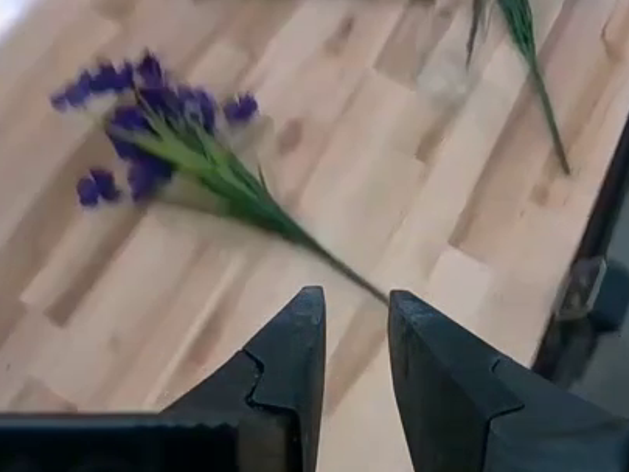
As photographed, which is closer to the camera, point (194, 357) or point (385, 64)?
point (194, 357)

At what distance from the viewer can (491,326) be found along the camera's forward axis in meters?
0.381

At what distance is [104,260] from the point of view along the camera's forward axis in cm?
39.0

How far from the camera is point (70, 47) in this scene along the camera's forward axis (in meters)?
0.451

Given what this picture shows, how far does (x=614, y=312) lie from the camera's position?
33.1 cm

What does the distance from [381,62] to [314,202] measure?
151 millimetres

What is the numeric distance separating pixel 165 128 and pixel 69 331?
169 millimetres

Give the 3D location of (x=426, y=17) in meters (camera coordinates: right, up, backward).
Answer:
(0.106, 0.208, -0.473)

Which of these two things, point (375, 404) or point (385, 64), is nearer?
point (375, 404)

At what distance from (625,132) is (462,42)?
0.166 m

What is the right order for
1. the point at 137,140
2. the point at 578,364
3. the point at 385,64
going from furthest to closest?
the point at 385,64 → the point at 137,140 → the point at 578,364

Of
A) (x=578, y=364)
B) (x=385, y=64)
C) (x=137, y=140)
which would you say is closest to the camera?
(x=578, y=364)

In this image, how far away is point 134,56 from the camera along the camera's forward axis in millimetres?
450

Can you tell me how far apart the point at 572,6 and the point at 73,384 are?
0.552 meters

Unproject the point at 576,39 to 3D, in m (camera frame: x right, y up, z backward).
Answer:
(0.250, 0.187, -0.472)

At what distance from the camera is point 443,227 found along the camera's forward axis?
40.6cm

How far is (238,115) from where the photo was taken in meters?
0.429

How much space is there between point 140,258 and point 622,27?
1.620ft

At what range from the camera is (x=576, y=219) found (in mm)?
411

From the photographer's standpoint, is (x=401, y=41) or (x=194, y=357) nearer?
(x=194, y=357)

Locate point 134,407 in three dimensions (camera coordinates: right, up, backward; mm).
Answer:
(-127, -121, -355)

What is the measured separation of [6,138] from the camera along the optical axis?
42.0 cm

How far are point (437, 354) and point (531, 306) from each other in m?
0.345
